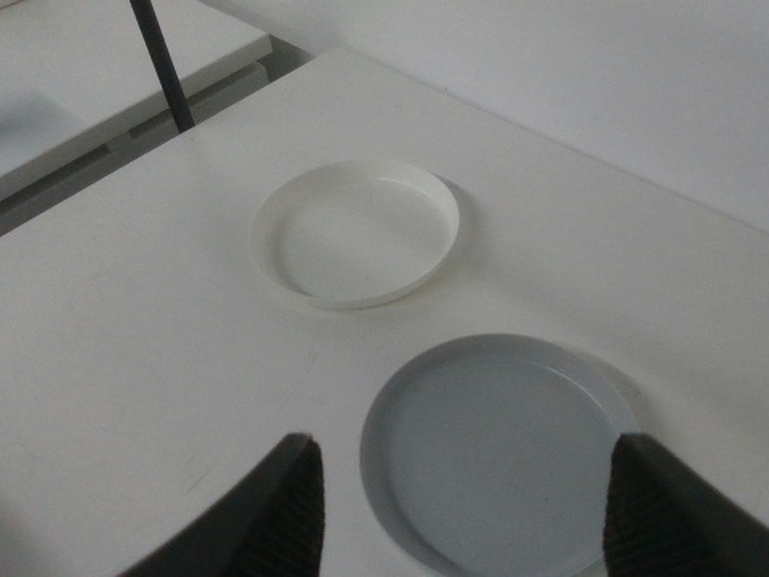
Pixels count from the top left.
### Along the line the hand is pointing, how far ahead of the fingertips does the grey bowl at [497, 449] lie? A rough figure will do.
13 inches.

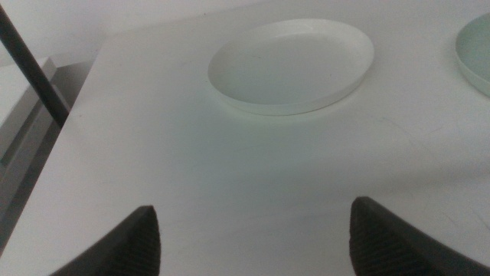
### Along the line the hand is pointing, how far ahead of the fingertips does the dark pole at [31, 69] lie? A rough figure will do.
11 inches.

